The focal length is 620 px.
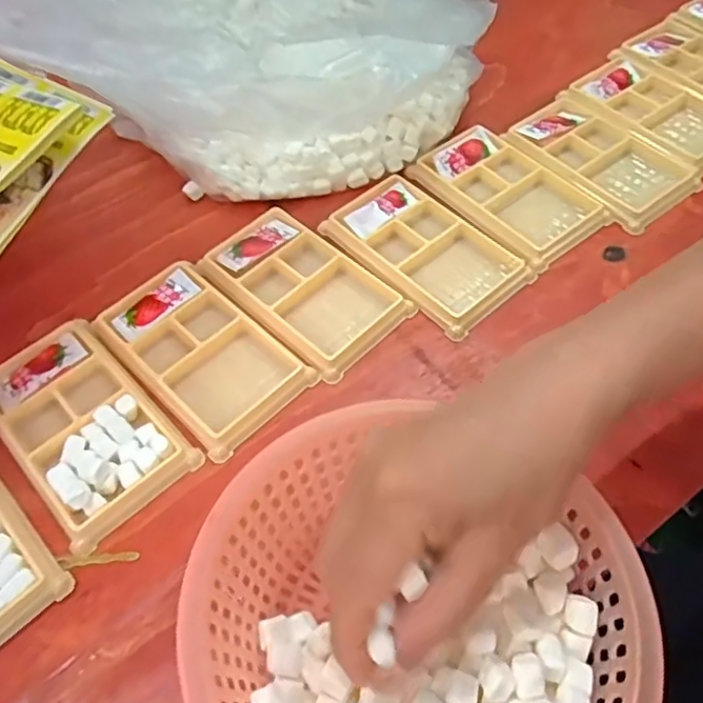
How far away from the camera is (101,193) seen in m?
0.477

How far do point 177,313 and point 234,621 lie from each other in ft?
0.683

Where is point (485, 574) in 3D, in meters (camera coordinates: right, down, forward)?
(0.046, 0.077, 0.213)

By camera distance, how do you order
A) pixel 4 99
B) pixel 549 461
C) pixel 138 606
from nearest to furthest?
1. pixel 549 461
2. pixel 138 606
3. pixel 4 99

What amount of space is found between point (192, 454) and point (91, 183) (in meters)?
0.256

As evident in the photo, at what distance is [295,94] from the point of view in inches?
15.28

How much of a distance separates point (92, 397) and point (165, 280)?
9.1 centimetres

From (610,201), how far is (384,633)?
0.356 m

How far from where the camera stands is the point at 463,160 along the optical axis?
0.473 metres

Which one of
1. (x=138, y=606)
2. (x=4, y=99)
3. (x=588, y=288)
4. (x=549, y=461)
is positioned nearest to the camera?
(x=549, y=461)

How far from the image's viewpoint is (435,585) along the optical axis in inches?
8.54

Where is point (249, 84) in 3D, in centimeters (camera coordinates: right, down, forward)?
(-6.1, -16.0, 37.2)

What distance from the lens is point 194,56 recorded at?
0.363 meters

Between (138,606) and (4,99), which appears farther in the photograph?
(4,99)

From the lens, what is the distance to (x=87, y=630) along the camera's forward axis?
0.996 ft

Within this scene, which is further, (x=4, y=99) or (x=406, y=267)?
(x=406, y=267)

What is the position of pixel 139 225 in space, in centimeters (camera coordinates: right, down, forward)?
(-15.8, -9.4, 46.1)

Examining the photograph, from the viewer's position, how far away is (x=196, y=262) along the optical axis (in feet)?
1.437

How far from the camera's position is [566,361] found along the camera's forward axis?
22.4 centimetres

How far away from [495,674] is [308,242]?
0.298 meters

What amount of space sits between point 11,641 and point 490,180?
418 millimetres

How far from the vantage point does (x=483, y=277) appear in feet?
1.391
